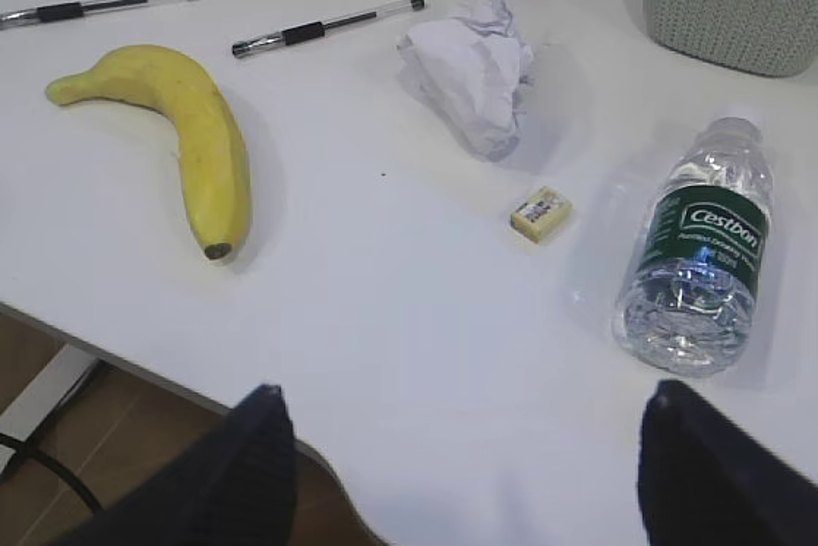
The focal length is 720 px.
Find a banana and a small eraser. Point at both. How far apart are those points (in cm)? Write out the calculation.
Banana: at (157, 78), depth ~ 44.6 cm
Small eraser: at (542, 214), depth ~ 41.9 cm
Difference across the image ~ 25.0 cm
Depth difference = 44.6 - 41.9 = 2.7 cm
Total distance = sqrt(difference across the image**2 + depth difference**2) = sqrt(25.0**2 + 2.7**2) = 25.1 cm
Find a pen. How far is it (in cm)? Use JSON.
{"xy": [316, 30], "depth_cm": 53.1}
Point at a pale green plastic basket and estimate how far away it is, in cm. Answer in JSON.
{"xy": [752, 0], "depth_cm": 47.3}
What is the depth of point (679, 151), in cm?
47.2
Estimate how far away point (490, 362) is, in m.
0.370
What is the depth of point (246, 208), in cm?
40.4
